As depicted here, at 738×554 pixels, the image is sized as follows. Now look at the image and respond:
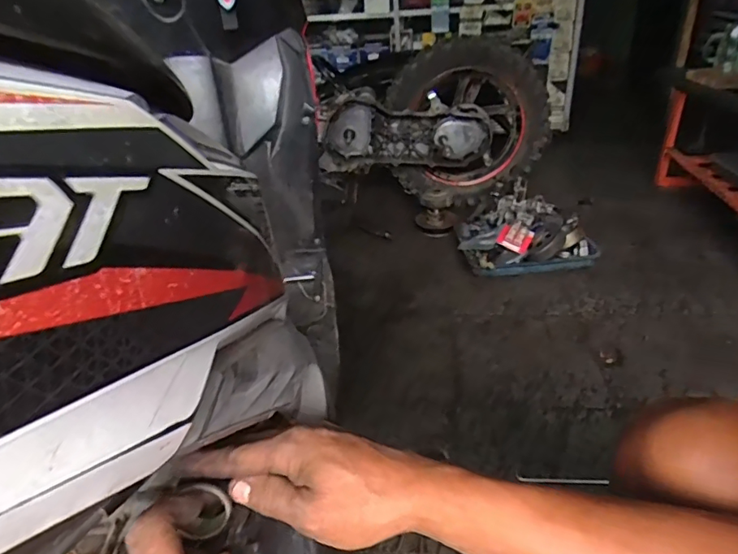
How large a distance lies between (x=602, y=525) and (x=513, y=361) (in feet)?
2.539

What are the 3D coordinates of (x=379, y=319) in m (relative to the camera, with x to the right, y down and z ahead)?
(0.026, 0.099, 1.188)

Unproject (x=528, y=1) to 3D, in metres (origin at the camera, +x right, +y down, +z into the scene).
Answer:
(0.495, -0.850, 1.561)

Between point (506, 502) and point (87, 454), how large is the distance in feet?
0.799

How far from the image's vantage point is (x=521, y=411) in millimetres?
933

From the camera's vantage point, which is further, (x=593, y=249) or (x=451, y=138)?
(x=451, y=138)

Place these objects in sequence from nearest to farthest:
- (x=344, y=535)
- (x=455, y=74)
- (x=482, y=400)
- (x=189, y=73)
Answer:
(x=344, y=535), (x=189, y=73), (x=482, y=400), (x=455, y=74)

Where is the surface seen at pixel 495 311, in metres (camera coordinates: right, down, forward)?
(0.302, 0.082, 1.205)

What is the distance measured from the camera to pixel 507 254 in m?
1.281

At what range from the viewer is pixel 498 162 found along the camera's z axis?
1.547 meters

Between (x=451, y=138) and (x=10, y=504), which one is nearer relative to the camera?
(x=10, y=504)

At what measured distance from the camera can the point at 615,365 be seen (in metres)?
1.005

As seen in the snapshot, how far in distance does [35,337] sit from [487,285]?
1197 mm

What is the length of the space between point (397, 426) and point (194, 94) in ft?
2.058

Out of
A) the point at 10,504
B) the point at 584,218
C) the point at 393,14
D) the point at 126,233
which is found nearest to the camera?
the point at 10,504

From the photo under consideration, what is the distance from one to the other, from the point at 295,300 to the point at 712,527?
58.1 cm

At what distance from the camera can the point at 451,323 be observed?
3.804 ft

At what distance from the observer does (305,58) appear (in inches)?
29.86

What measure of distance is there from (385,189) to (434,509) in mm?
1308

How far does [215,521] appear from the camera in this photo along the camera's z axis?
34.8cm

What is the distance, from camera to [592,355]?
3.400 ft

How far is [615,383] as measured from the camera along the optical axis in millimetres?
964

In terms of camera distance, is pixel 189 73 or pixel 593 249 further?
pixel 593 249
